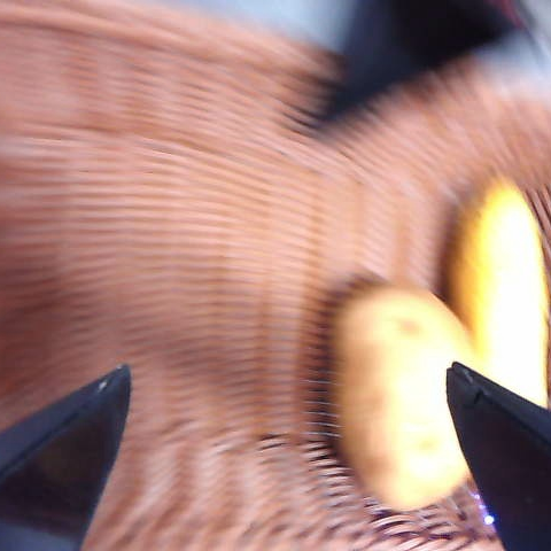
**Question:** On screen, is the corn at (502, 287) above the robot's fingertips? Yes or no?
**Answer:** Yes.

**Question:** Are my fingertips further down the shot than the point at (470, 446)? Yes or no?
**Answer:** No.

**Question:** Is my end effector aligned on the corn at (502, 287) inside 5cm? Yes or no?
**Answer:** no

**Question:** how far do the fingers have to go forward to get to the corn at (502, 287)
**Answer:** Looks like 9.8cm.

